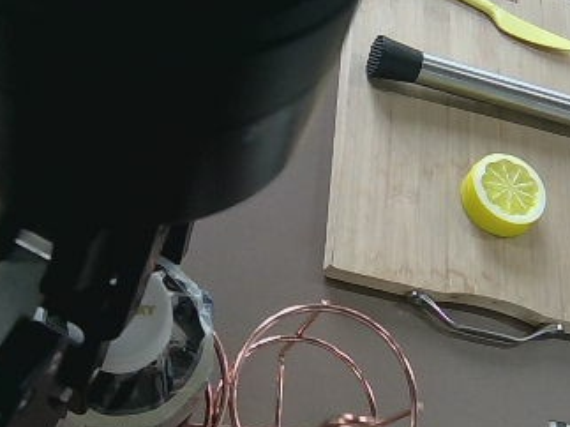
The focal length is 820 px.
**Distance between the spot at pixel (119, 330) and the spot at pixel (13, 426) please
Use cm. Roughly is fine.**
4 centimeters

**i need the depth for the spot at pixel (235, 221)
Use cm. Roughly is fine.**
56 centimeters

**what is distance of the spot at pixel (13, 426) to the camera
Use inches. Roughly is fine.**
9 inches

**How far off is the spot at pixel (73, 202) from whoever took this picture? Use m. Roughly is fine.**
0.17 meters

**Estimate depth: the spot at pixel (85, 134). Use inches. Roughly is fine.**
6 inches

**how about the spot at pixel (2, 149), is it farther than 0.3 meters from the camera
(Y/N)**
N

